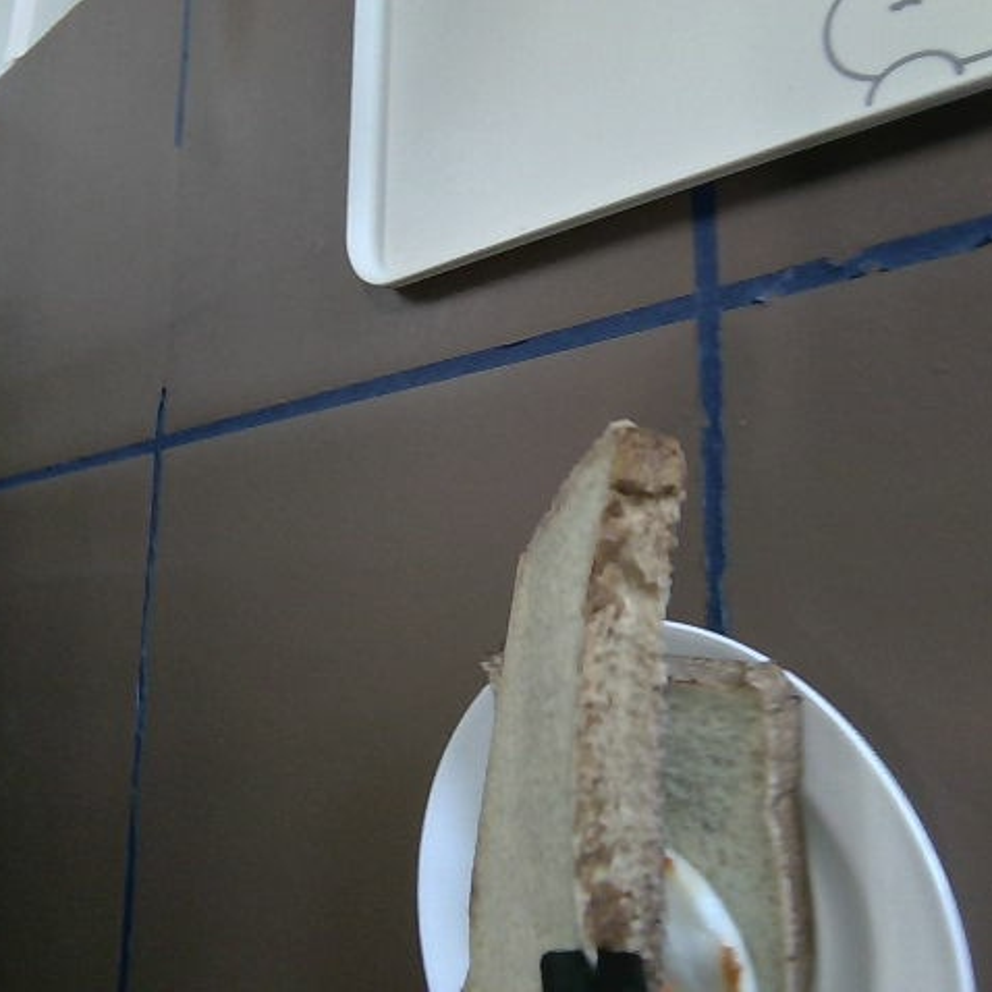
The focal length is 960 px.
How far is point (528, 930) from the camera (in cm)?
15.3
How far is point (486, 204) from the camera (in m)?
0.446
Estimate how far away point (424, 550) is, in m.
0.441
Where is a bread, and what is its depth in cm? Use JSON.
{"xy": [569, 856], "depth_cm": 14.4}
